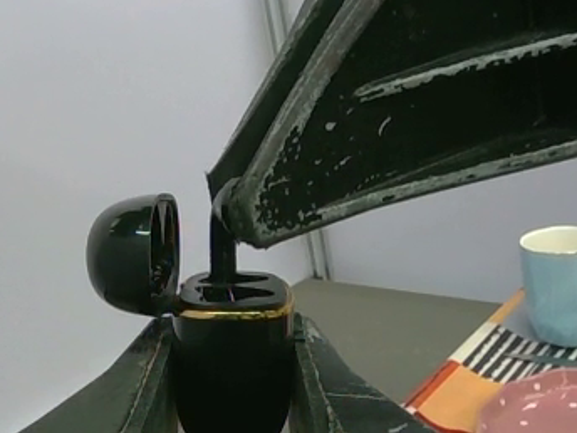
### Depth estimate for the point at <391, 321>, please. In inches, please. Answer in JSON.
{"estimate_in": 33}

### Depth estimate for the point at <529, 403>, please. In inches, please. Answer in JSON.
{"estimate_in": 24}

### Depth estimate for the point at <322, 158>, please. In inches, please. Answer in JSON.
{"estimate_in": 6}

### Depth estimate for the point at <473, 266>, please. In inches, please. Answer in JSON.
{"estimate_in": 36}

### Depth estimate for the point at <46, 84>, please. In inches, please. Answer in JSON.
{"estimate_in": 30}

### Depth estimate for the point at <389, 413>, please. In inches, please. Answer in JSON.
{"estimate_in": 4}

